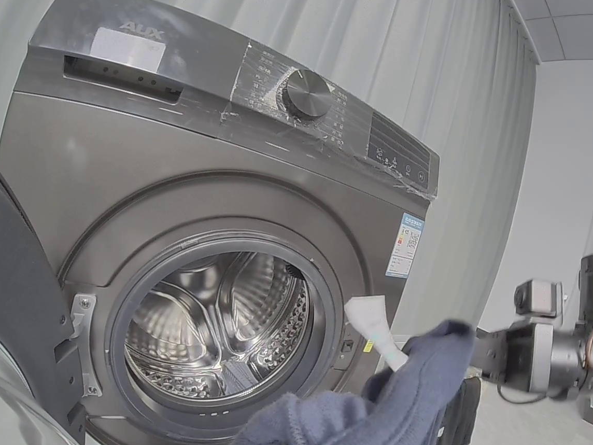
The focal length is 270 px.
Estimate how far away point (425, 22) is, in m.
1.053
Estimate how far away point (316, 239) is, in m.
0.372
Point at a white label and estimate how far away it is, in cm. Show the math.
Location: (409, 234)
Edges: (396, 277), (414, 216)
Span in pixels = √((414 − 396)² + (277 − 216)²) = 64 px
Real span ≈ 11.3 cm
Distance from the camera = focal length × real span ÷ span in pixels = 270 × 11.3 ÷ 64 = 47.7 cm
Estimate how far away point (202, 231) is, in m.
0.281
